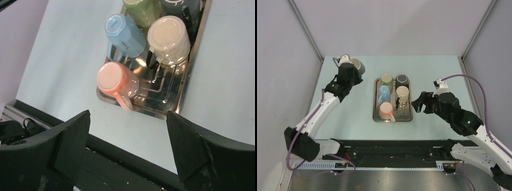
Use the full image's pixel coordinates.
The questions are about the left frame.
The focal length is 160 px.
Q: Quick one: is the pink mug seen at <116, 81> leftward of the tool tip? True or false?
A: True
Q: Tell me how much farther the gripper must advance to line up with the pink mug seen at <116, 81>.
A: 173 mm
